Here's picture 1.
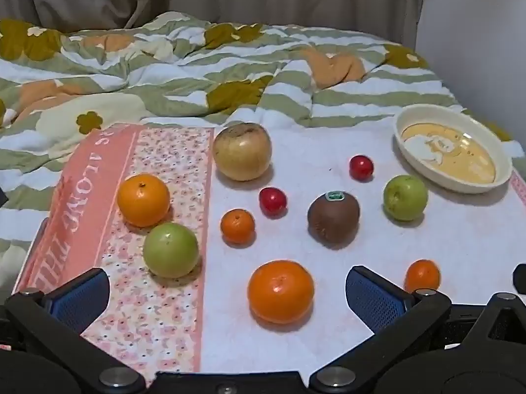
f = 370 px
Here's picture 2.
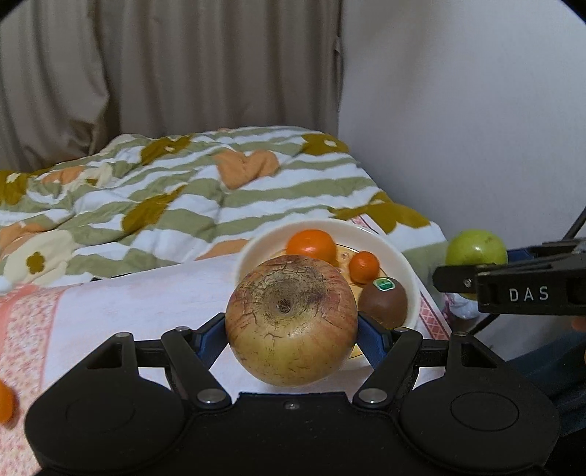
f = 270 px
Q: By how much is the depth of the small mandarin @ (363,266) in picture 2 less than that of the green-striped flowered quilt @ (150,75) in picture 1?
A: 28.8 in
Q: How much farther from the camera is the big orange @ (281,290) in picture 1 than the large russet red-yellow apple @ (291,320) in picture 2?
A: 7.0 in
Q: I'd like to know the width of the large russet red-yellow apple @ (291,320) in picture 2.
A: roughly 2.5 in
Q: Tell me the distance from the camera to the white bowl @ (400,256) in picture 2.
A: roughly 12.1 in
